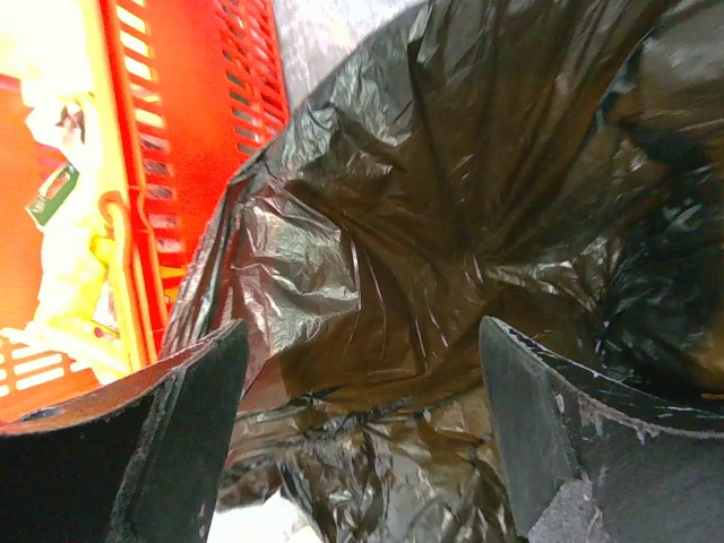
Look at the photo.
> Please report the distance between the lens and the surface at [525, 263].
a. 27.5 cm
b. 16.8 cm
a
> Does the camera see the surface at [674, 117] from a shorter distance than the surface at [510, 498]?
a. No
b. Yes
a
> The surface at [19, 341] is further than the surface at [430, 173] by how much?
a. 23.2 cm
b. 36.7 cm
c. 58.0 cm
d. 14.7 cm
a
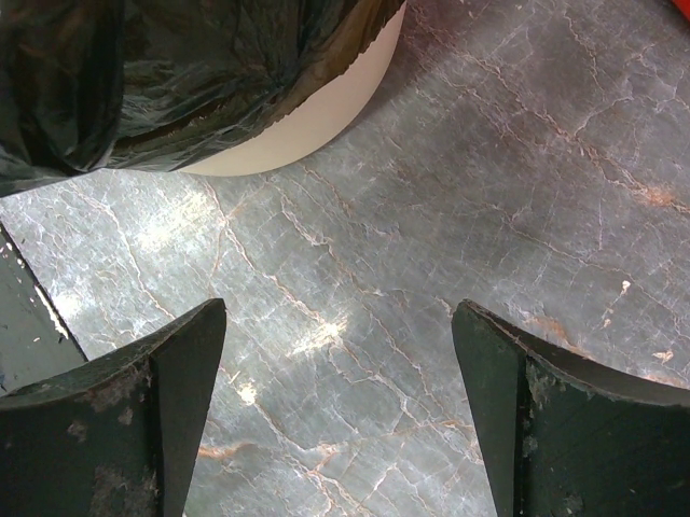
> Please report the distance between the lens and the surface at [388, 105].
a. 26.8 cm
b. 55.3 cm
a
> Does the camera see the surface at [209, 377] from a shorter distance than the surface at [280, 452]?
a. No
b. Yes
b
